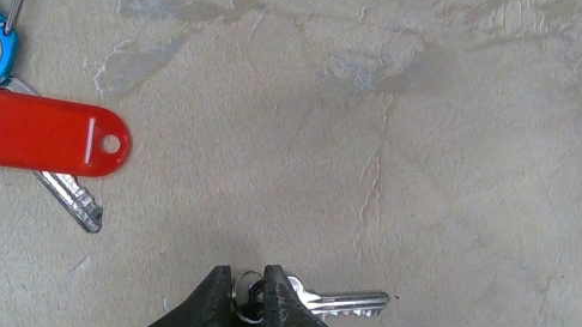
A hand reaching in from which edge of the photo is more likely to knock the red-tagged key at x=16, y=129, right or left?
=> Left
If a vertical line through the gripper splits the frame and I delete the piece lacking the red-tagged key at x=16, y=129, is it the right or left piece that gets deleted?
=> Right
